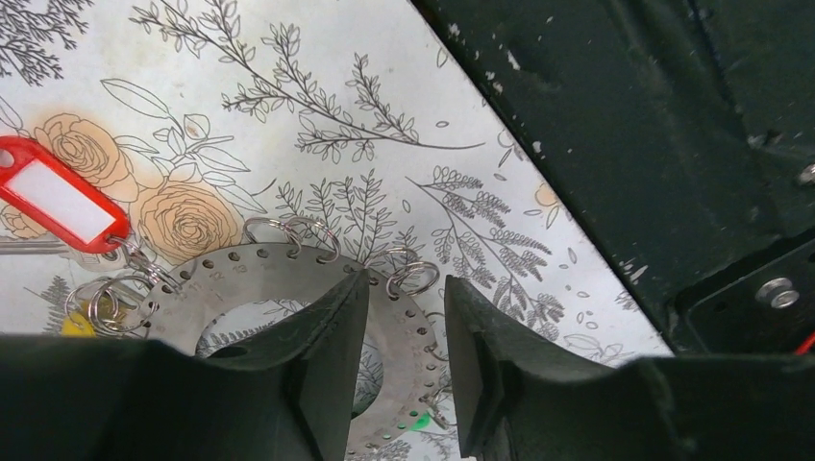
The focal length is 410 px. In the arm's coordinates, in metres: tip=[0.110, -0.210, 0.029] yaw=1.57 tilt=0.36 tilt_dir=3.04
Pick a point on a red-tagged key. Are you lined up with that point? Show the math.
Red-tagged key: pixel (43, 187)
Where the gripper would land: (402, 253)
Offset right in the image ≈ -0.123 m
Offset up in the image ≈ 0.035 m
Image right, in the arm's axes = (cos(yaw), sin(yaw)) = (cos(1.57), sin(1.57)) = (0.001, 1.000)
Image up, in the arm's axes = (-sin(yaw), cos(yaw)) = (-1.000, 0.001)
Move = offset right × image right + offset up × image up = -0.123 × (0.001, 1.000) + 0.035 × (-1.000, 0.001) = (-0.035, -0.123) m
Target = tip + move = (0.110, -0.210) + (-0.035, -0.123) = (0.075, -0.333) m
Distance to move = √((-0.035)² + (-0.123)²) = 0.128 m
Lined up (within 0.02 m)? 0.128 ≥ 0.02, so no
